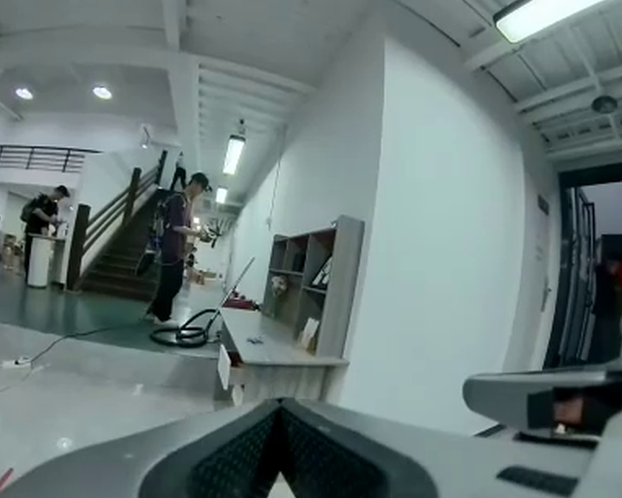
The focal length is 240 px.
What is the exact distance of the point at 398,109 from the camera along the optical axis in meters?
1.145

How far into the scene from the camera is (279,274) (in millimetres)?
1735

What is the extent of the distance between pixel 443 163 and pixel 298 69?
1498 mm

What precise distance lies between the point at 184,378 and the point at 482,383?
6.597 ft

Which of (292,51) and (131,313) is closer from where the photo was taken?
(292,51)

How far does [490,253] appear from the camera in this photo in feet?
4.597

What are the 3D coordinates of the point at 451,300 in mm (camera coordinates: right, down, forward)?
(748, 253, 1220)

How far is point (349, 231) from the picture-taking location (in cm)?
105.6

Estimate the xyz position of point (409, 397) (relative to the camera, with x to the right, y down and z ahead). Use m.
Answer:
(0.518, 0.730, 1.084)

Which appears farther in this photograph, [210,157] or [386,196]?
[210,157]

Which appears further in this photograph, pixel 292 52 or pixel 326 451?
pixel 292 52

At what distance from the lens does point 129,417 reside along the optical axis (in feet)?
3.388

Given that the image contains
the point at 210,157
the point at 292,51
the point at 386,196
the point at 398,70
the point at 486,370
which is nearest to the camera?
the point at 386,196

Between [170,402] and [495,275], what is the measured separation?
2343mm

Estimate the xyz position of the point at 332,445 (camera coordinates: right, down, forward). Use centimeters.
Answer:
(0.9, 6.3, 6.6)

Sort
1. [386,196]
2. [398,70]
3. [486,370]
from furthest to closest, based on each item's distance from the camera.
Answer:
[486,370] > [398,70] > [386,196]

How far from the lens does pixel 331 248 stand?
1301mm

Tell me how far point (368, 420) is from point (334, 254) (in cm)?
94.5

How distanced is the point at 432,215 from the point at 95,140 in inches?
196.99

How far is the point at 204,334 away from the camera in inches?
80.47

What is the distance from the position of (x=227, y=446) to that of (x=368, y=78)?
5.320 ft

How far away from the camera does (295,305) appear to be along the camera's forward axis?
61.66 inches

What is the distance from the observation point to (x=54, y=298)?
199.4 centimetres
